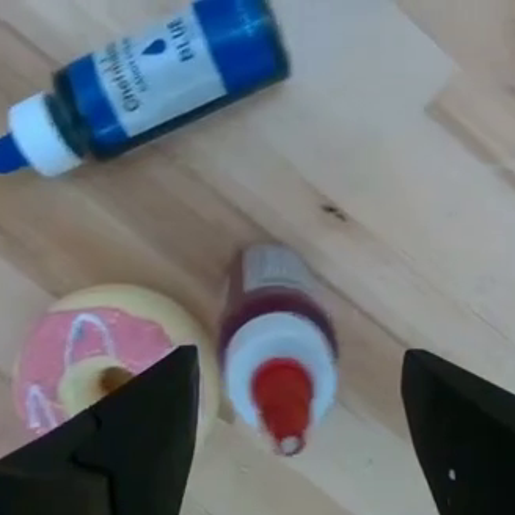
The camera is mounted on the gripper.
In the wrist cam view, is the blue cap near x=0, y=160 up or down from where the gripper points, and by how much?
Up: 3.2 centimeters
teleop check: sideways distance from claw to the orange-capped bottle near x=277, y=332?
Left: 0.5 centimeters
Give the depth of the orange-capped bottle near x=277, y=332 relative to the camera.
12.5 centimeters
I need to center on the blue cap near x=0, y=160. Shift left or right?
Left
